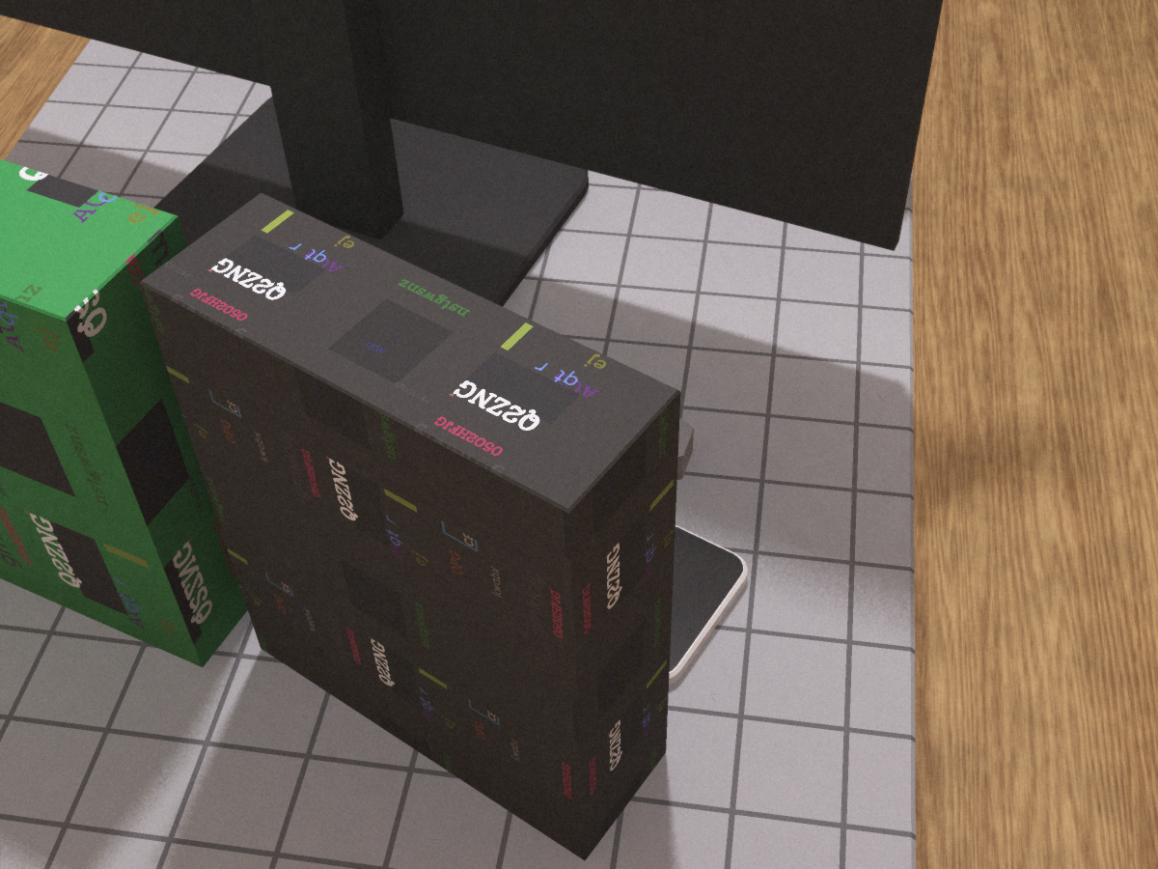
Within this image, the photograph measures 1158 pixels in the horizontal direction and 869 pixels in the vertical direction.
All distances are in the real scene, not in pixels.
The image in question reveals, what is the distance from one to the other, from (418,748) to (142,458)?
0.162m

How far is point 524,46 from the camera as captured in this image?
2.235ft

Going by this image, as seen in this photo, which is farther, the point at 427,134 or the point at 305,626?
the point at 427,134

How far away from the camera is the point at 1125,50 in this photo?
2.366 m

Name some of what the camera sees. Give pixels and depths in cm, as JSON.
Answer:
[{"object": "monitor", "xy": [546, 90], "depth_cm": 69.4}]

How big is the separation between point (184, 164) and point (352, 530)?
451 mm

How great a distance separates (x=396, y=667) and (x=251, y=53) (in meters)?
0.391

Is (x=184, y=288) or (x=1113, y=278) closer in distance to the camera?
(x=184, y=288)

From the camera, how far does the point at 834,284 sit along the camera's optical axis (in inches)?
30.09

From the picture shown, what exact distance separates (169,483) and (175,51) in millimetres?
350

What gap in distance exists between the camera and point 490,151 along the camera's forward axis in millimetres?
837

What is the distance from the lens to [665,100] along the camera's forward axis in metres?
0.667

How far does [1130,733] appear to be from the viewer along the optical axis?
149.1cm

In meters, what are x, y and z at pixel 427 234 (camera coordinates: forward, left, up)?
(0.786, 0.084, 0.112)

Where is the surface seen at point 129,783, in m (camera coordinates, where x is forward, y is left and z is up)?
(0.570, 0.181, -0.141)

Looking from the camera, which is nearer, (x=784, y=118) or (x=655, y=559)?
(x=655, y=559)

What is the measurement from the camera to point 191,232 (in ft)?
2.599

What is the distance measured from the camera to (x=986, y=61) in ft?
7.724
